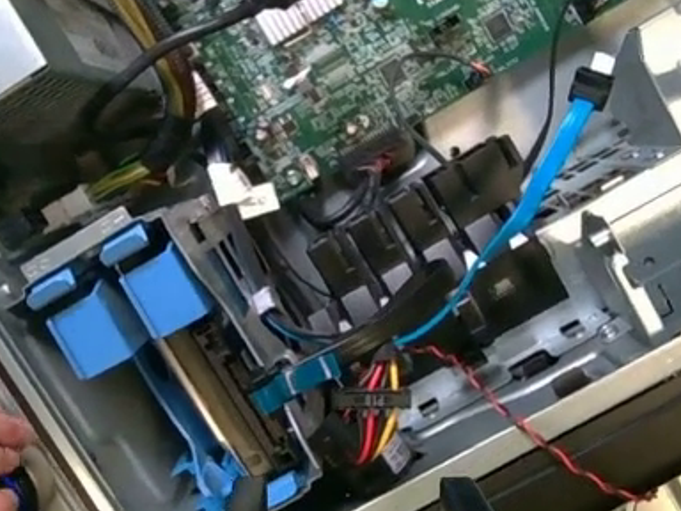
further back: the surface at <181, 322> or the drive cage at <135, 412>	The drive cage at <135, 412>
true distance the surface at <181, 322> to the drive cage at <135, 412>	2.7 in
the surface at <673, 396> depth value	9.3 in
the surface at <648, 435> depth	9.3 in
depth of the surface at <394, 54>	14.4 in
